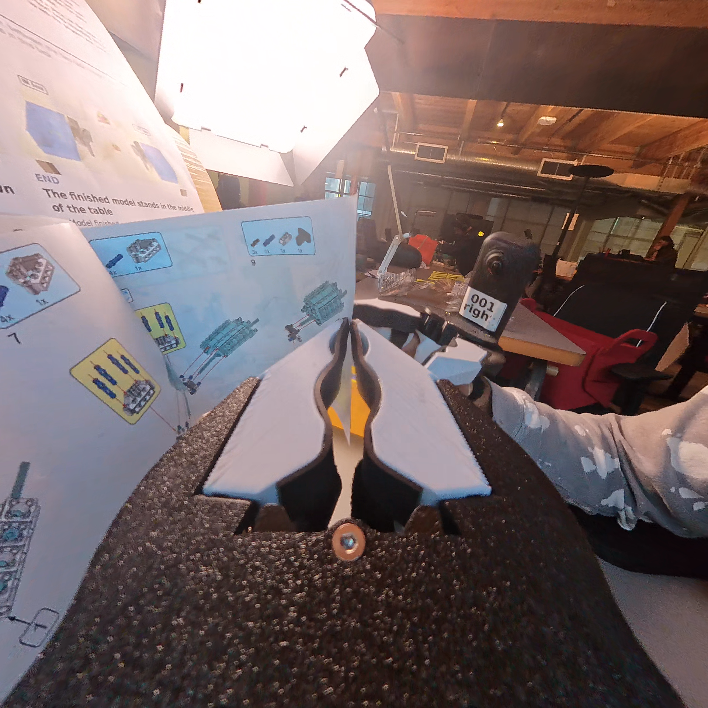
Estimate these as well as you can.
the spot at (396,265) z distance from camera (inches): 64
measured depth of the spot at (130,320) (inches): 7
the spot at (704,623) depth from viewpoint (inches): 12
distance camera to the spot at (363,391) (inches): 4
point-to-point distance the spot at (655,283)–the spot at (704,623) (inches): 49
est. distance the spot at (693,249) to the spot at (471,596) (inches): 298
